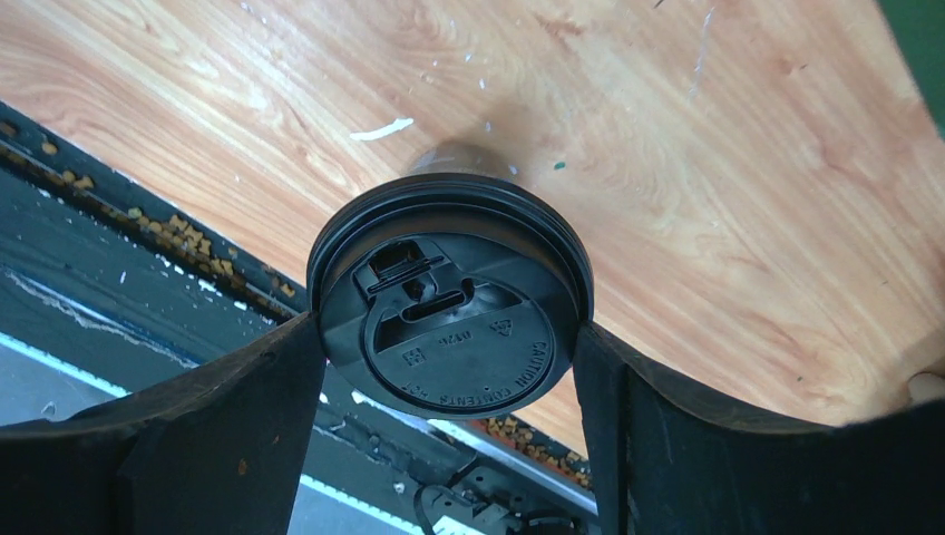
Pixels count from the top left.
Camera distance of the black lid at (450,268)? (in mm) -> It's roughly 123 mm from the lens.
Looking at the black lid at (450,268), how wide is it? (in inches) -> Somewhere near 3.2 in.
